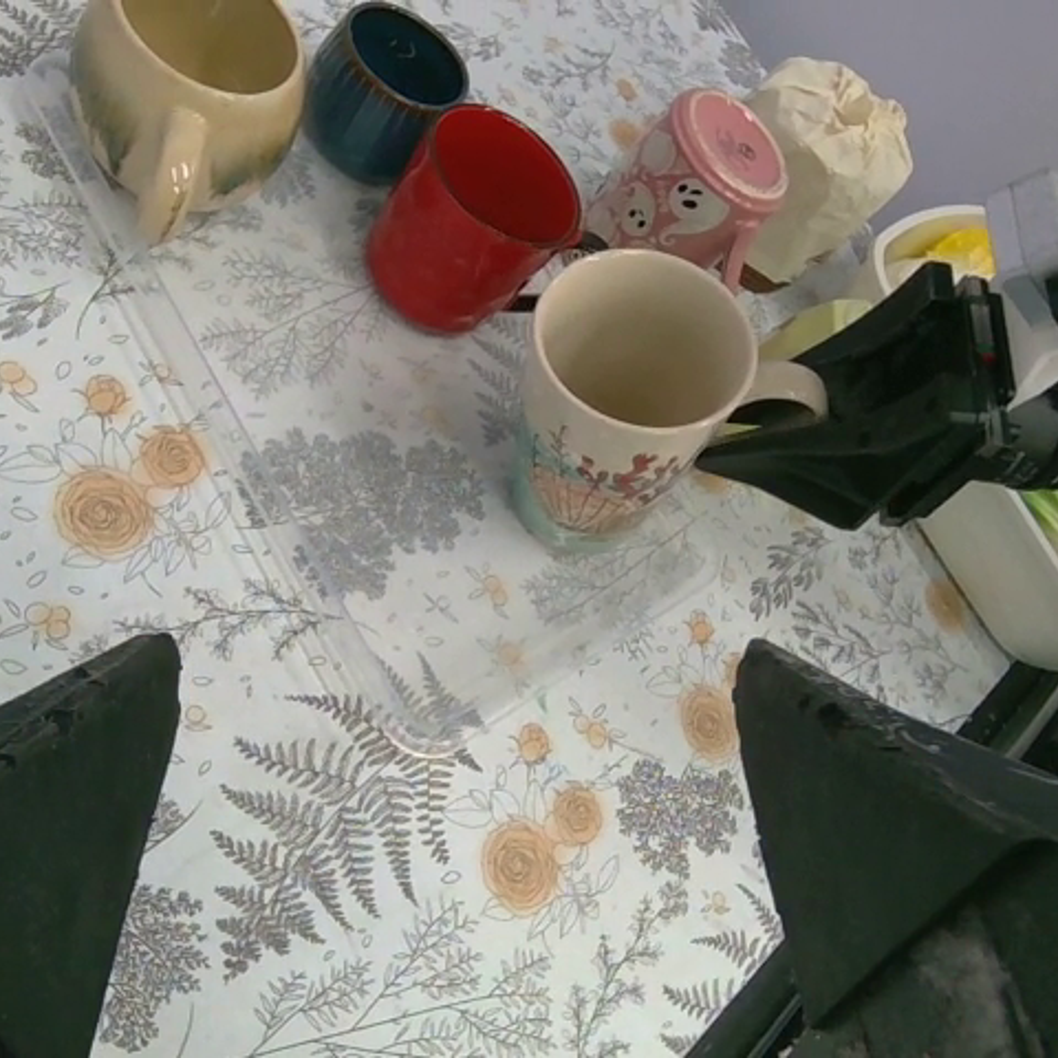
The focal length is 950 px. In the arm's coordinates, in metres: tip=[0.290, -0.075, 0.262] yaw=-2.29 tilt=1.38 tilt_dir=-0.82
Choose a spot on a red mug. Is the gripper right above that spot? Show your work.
Red mug: at (494, 181)
Going straight down, the gripper lands at: (133, 871)
Error right in the picture ≈ 0.123 m
Error up in the picture ≈ 0.356 m
Picture right, in the arm's axes = (cos(yaw), sin(yaw)) = (cos(-2.29), sin(-2.29)) = (-0.659, -0.752)
Picture up, in the arm's axes = (-sin(yaw), cos(yaw)) = (0.752, -0.659)
Move = error right × picture right + error up × picture up = 0.123 × (-0.659, -0.752) + 0.356 × (0.752, -0.659) = (0.187, -0.327) m
Goal = tip + move = (0.290, -0.075) + (0.187, -0.327) = (0.477, -0.402) m
Length of the move = √(0.187² + (-0.327)²) = 0.377 m
Lined up (within 0.02 m)? 0.377 ≥ 0.02, so no
